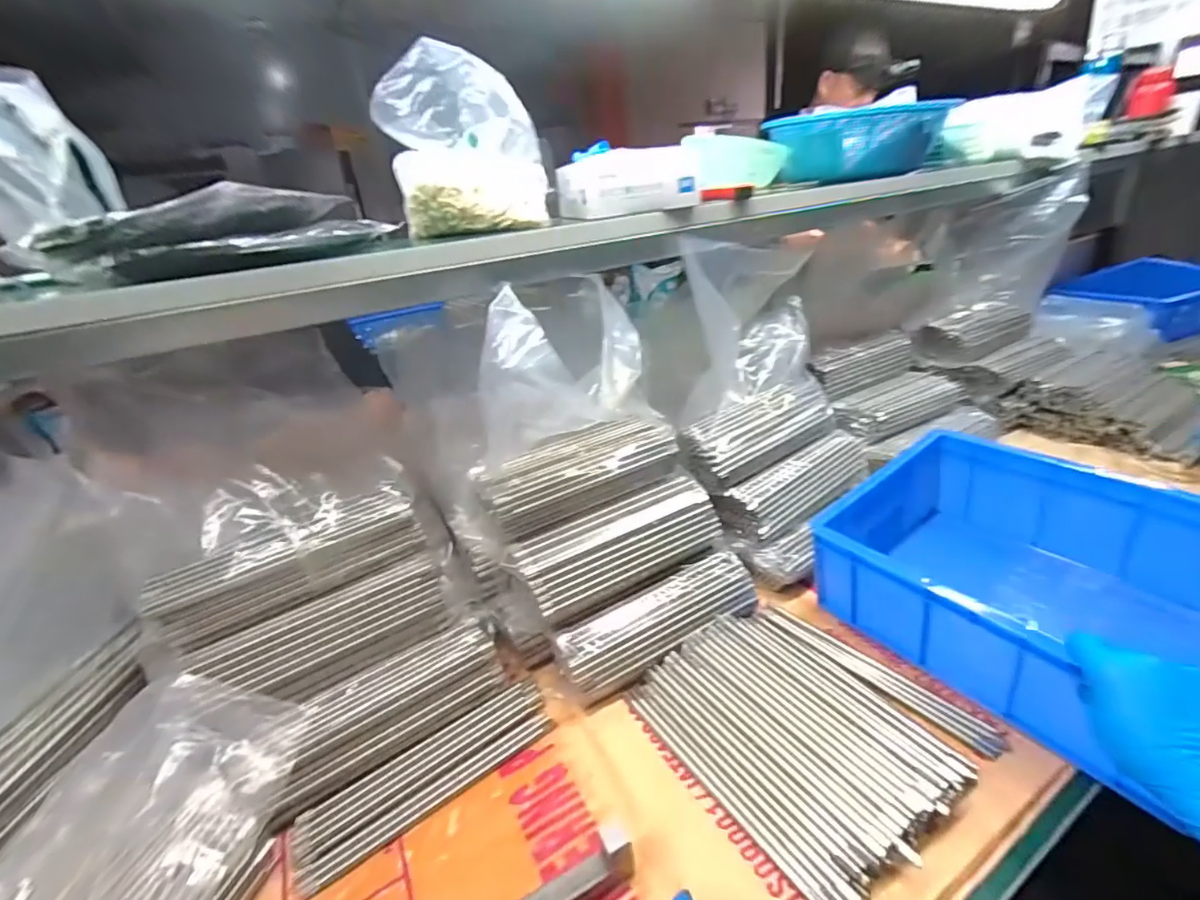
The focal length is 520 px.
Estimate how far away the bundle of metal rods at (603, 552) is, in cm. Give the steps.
Edges: (528, 589), (714, 508)
Actual span ~ 23.1 cm
Span in pixels = sqrt((714 - 528)**2 + (589 - 508)**2) = 203 px
Depth = focal length * actual span / span in pixels = 520 * 23.1 / 203 = 59.2 cm
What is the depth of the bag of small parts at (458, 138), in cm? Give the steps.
Edges: (430, 37), (430, 239)
Actual span ~ 22.1 cm
Span in pixels = 239 - 37 = 202 px
Depth = focal length * actual span / span in pixels = 520 * 22.1 / 202 = 56.9 cm
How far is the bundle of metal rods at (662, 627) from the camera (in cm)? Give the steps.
Edges: (561, 674), (749, 574)
Actual span ~ 24.0 cm
Span in pixels = sqrt((749 - 561)**2 + (674 - 574)**2) = 213 px
Depth = focal length * actual span / span in pixels = 520 * 24.0 / 213 = 58.6 cm
